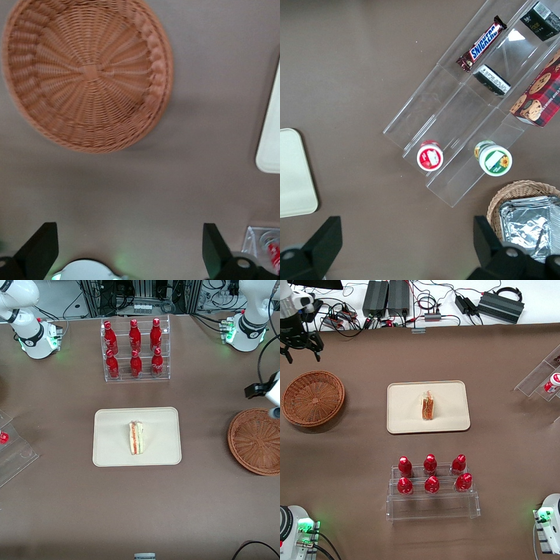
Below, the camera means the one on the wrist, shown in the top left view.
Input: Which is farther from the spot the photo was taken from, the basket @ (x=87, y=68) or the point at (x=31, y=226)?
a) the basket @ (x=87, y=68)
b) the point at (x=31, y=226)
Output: b)
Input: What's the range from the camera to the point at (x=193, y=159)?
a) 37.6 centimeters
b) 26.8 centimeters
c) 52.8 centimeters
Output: c)
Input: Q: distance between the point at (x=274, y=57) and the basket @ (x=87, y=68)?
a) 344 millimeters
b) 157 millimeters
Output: a)
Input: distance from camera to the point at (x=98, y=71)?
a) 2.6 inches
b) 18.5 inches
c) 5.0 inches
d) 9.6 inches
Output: b)
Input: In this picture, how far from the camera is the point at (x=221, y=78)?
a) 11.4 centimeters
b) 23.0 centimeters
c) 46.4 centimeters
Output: c)
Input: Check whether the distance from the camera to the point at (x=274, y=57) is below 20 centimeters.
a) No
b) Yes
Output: a)
